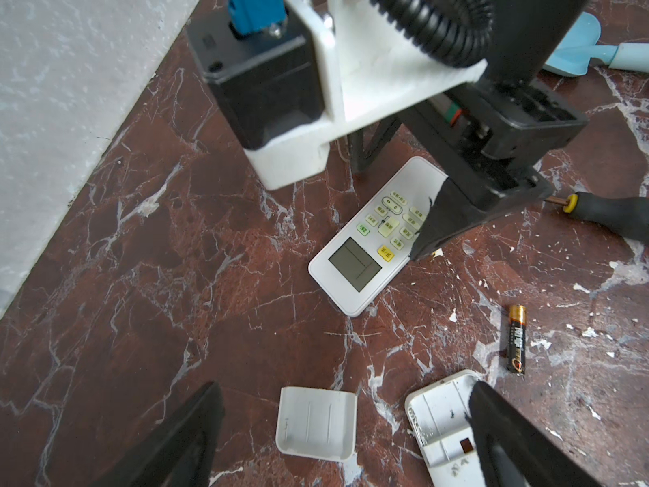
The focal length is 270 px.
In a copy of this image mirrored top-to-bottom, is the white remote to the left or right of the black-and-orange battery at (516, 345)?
left

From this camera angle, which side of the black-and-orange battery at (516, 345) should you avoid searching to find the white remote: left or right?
right

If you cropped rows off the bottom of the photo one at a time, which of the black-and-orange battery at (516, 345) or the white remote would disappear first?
the black-and-orange battery

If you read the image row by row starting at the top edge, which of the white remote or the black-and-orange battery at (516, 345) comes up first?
the white remote

